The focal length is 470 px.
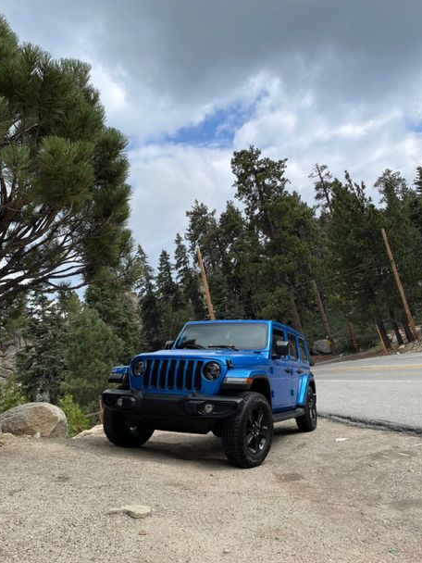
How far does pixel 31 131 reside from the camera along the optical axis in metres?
6.07

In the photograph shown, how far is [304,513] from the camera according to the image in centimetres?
391

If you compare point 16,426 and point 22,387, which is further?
point 22,387

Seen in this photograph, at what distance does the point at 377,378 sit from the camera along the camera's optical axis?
14.9 meters

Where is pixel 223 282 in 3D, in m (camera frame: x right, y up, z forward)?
(1.57, -0.18, 58.44)

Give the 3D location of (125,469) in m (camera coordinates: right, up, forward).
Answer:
(-0.92, -2.00, 4.96)

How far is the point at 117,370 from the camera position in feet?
21.8

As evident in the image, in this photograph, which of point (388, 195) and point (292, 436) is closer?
point (292, 436)

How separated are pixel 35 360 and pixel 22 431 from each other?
3357cm

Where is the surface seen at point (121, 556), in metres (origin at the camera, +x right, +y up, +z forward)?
(-0.52, -1.61, 2.71)

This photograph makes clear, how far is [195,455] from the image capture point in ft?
21.5

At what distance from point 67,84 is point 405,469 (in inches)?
239

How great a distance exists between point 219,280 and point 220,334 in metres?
51.1

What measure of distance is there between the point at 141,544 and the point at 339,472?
308cm

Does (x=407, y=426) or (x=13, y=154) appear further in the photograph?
(x=407, y=426)

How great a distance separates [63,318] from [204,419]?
36.6 m

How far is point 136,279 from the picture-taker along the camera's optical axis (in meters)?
7.99

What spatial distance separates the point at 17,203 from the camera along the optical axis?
573 centimetres

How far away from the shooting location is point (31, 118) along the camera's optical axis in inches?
229

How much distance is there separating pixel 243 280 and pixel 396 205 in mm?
20821

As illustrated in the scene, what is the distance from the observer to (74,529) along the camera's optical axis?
3.08 meters

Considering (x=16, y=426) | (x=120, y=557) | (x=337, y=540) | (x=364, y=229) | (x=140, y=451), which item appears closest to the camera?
(x=120, y=557)

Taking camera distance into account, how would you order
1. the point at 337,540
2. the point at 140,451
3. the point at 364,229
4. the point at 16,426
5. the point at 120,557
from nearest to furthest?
the point at 120,557
the point at 337,540
the point at 140,451
the point at 16,426
the point at 364,229
